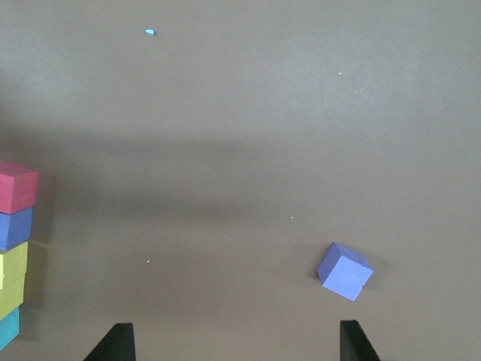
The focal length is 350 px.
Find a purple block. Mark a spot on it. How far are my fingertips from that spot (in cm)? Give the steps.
Where the fingertips would meet: pixel (238, 325), depth ≈ 16.4 cm
Purple block: pixel (344, 271), depth ≈ 53.7 cm
Forward = object depth − fingertip depth = 53.7 − 16.4 = 37.3 cm
Right of the fingertips ≈ 13.9 cm
Down from the fingertips ≈ 5.3 cm
Straight-line distance = √(forward² + right² + down²) = √(37.3² + 13.9² + 5.3²) = 40.2 cm
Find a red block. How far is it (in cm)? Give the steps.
Position in the image: (4, 185)
Edges: (0, 211), (8, 162)
Size in pixels = √((8 − 0)² + (211 − 162)²) = 50 px
Physical size ≈ 8.0 cm
Depth = focal length × physical size / size in pixels = 350 × 8.0 / 50 = 56.0 cm
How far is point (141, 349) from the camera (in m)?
0.645
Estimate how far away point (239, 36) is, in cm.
50.9
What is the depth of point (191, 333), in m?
0.634
